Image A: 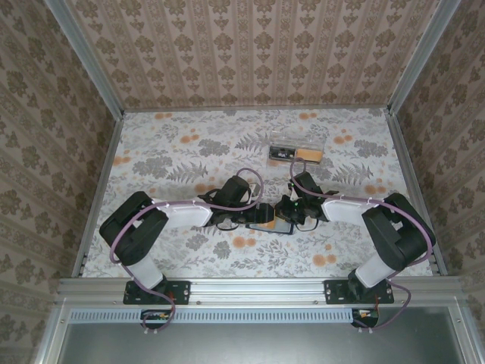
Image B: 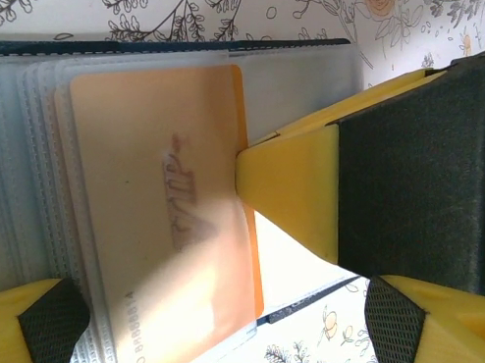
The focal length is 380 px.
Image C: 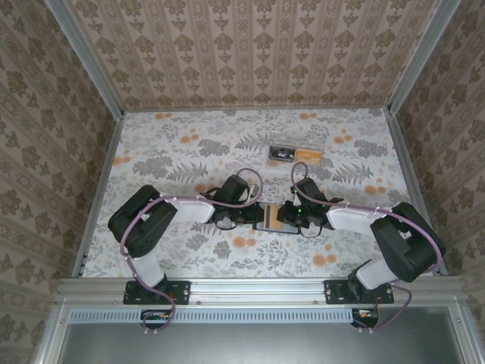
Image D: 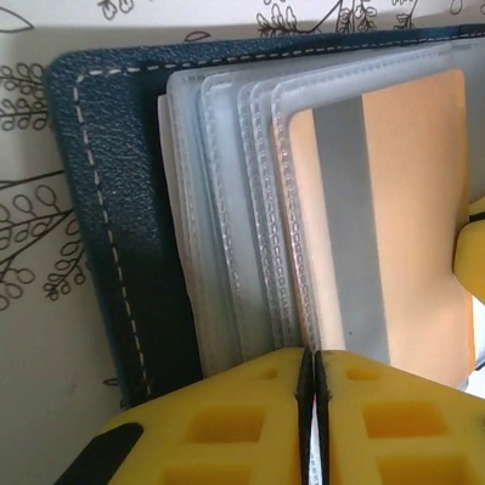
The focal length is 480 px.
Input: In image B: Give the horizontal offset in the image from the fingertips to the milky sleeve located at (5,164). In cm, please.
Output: 4.8 centimetres left.
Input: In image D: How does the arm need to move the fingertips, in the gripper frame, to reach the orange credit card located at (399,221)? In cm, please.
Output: Approximately 1.8 centimetres right, 2.3 centimetres up and 2.0 centimetres forward.
